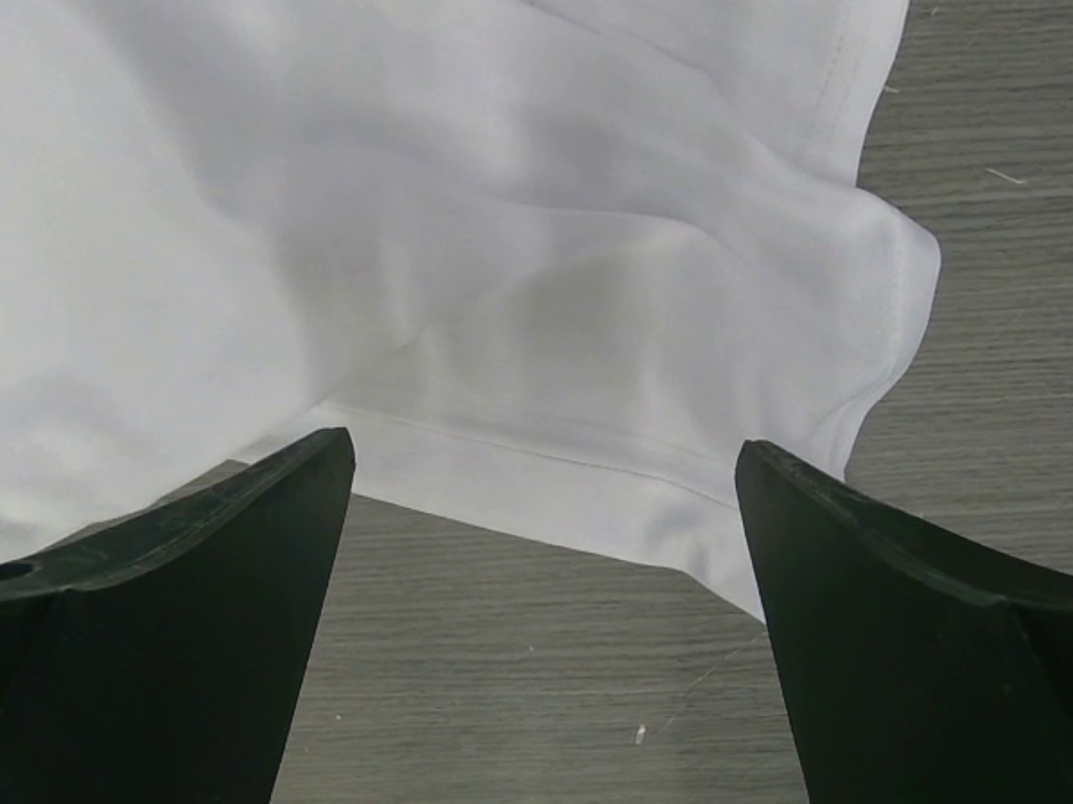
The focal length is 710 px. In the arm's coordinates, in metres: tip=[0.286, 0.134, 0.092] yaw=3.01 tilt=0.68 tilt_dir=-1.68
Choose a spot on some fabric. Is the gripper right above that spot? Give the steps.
Fabric: at (508, 210)
Spot straight below the gripper: (549, 383)
Error right in the image ≈ -0.012 m
Error up in the image ≈ 0.053 m
Image right, in the arm's axes = (cos(yaw), sin(yaw)) = (cos(3.01), sin(3.01)) = (-0.991, 0.131)
Image up, in the arm's axes = (-sin(yaw), cos(yaw)) = (-0.131, -0.991)
Move = error right * image right + error up * image up = -0.012 * (-0.991, 0.131) + 0.053 * (-0.131, -0.991) = (0.005, -0.054) m
Goal = tip + move = (0.286, 0.134) + (0.005, -0.054) = (0.291, 0.080) m
Distance to move = sqrt(0.005^2 + (-0.054)^2) = 0.054 m
Lined up (within 0.02 m)? 0.054 >= 0.02, so no
